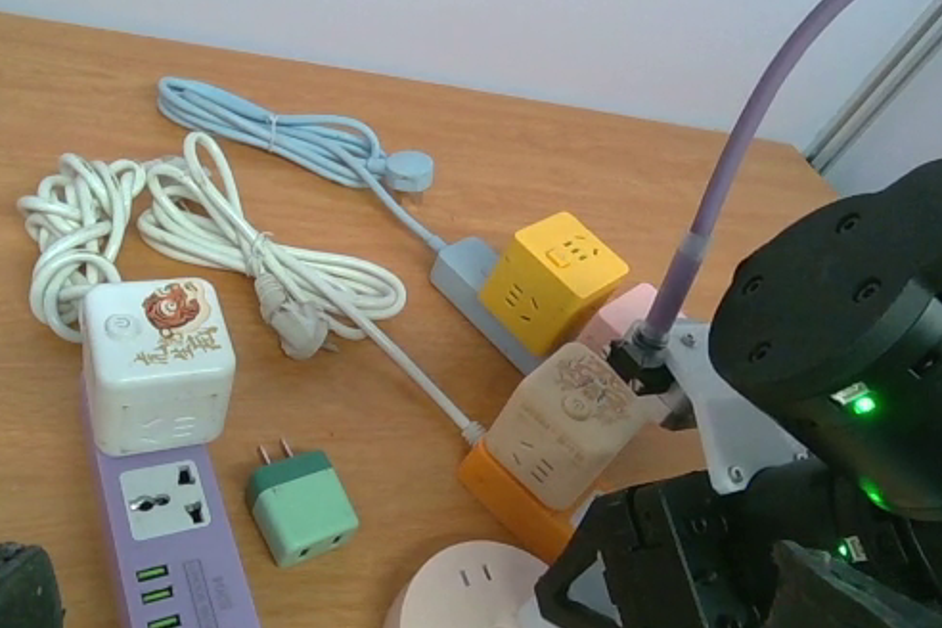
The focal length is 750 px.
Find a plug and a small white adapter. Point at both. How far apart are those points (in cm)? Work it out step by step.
Plug: pixel (299, 502), depth ≈ 35.6 cm
Small white adapter: pixel (567, 420), depth ≈ 36.0 cm
Gap in the image plane ≈ 13.4 cm
Depth gap = 36.0 − 35.6 = 0.4 cm
Total distance = √(gap in the image plane² + depth gap²) = √(13.4² + 0.4²) = 13.4 cm
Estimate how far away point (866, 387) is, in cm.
15.6
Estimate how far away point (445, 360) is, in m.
0.484
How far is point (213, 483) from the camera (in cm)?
34.4
